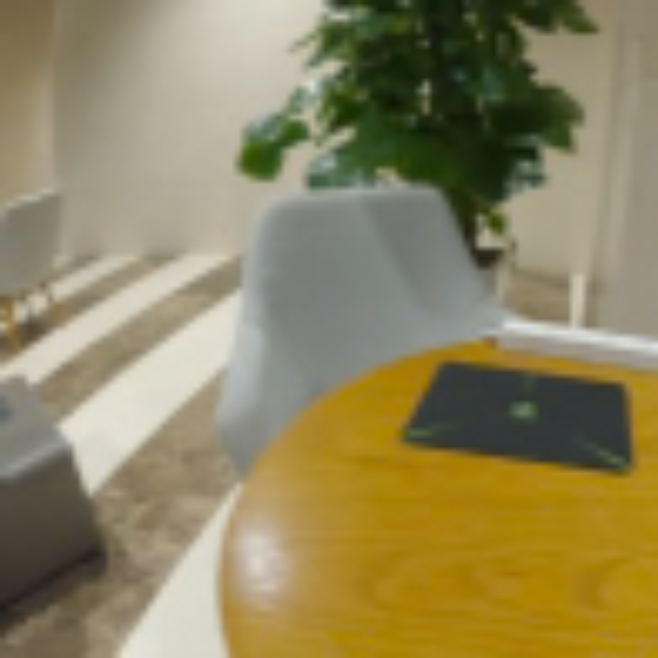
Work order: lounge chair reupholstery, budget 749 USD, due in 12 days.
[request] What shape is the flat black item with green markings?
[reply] roughly rectangular
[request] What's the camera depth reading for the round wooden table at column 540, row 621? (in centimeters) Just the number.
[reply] 37
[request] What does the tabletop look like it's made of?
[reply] It looks like wood, with a visible grain and a glossy finish.
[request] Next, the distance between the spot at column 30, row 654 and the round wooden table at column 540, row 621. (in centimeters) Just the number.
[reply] 141
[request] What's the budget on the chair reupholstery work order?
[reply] 749 USD
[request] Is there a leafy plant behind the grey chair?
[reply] Yes, there's a big leafy green plant behind it.
